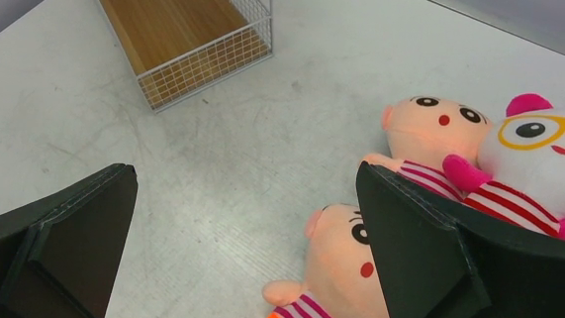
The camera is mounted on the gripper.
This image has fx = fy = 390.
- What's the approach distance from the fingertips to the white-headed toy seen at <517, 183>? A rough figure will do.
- ~82mm
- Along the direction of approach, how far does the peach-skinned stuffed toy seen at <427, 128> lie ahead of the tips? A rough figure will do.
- ~167mm
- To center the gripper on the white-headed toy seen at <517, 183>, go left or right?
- Right
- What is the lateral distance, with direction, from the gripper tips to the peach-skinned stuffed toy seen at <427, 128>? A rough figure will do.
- Right: 189mm
